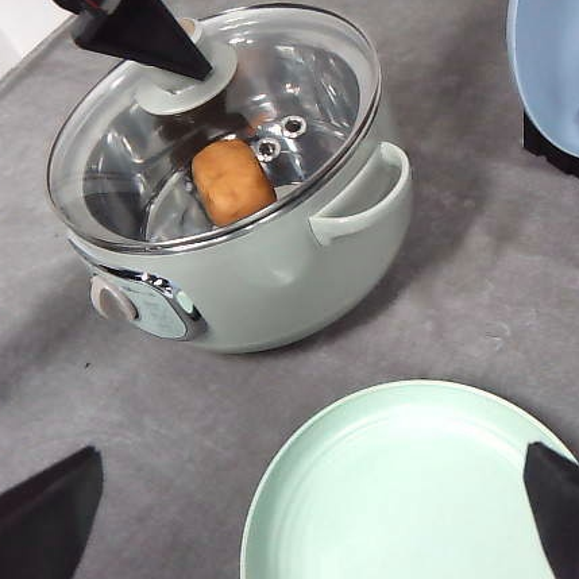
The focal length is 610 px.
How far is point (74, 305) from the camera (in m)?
0.551
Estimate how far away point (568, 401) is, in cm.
37.8
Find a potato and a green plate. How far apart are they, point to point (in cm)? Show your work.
Potato: at (232, 180), depth: about 43.6 cm
Green plate: at (410, 521), depth: about 35.9 cm
Offset in the image plane: about 24.6 cm
Depth offset = 43.6 - 35.9 = 7.7 cm
Straight-line distance = sqrt(offset in the image plane^2 + depth offset^2) = sqrt(24.6^2 + 7.7^2) = 25.8 cm
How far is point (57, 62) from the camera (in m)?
0.825
